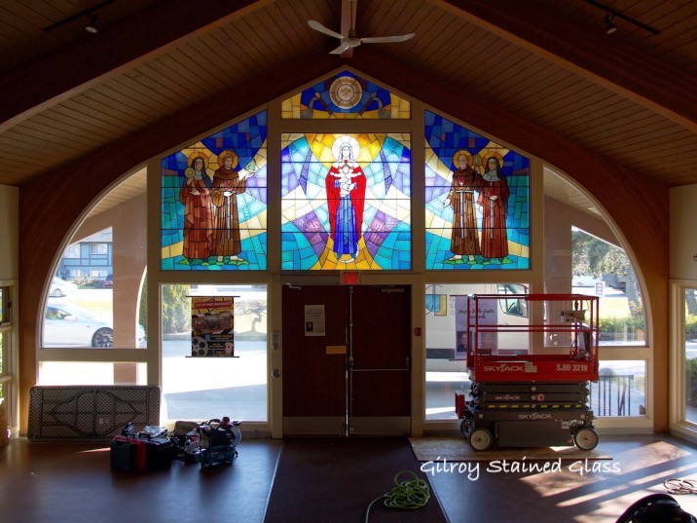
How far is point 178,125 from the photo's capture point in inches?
331

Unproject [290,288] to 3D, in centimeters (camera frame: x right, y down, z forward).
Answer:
(-75, 35, 850)

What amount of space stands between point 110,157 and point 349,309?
11.9 ft

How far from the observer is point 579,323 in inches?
312

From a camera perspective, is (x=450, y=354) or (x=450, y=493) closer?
(x=450, y=493)

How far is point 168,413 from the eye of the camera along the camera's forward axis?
8.53 m

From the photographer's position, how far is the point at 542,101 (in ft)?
25.3

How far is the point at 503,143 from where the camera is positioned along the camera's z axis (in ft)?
27.8

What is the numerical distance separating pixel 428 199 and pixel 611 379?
11.0 ft

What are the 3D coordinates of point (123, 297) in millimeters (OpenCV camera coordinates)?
(-2905, 464, 8451)

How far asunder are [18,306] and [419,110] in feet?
18.8

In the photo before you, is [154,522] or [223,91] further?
[223,91]

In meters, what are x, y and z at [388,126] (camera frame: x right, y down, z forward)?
(0.52, -1.76, 8.50)

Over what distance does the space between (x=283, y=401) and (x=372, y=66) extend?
4492 mm

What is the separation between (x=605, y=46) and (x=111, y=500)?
20.9ft

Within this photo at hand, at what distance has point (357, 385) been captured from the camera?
28.0 feet

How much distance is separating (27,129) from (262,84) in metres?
2.90

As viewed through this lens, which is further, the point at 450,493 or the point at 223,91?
the point at 223,91

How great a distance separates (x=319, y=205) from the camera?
335 inches

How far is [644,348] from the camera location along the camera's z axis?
845 cm

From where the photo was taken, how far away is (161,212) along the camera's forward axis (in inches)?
333
